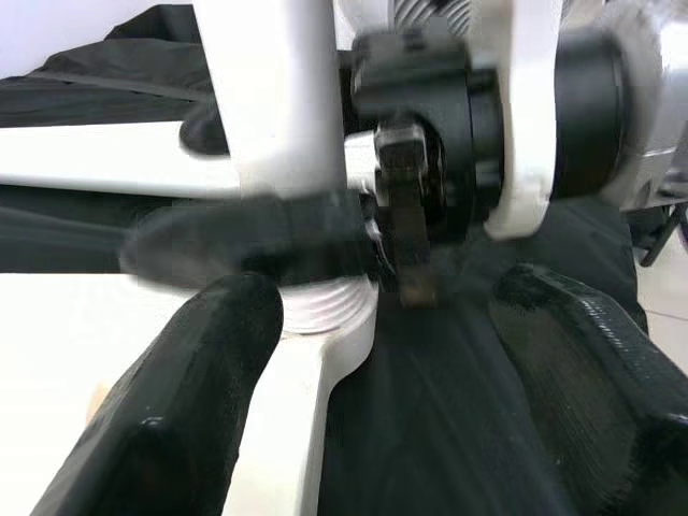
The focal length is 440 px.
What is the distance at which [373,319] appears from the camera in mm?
196

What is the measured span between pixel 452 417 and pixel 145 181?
24.5 centimetres

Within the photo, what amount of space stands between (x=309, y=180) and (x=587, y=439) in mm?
95

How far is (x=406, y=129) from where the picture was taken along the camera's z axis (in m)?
0.100

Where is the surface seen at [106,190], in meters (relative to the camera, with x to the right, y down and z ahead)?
(-0.166, -0.045, 0.304)

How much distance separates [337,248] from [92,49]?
0.557 m

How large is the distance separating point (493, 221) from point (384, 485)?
10.6 centimetres

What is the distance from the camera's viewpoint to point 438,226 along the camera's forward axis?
115mm

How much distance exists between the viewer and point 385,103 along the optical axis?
106mm

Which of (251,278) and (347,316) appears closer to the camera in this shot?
(251,278)

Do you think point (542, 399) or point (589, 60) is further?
point (589, 60)

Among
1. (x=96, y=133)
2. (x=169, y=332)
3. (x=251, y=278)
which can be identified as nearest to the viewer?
(x=169, y=332)

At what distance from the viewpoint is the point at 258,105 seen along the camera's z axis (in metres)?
0.122

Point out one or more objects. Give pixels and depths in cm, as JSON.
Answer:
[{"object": "threaded socket", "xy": [328, 305], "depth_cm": 17.4}]

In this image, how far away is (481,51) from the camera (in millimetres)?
102

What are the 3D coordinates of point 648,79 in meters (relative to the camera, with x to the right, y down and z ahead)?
(0.070, -0.040, 0.098)

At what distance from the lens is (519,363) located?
8.7 centimetres

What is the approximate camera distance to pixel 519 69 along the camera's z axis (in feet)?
0.309
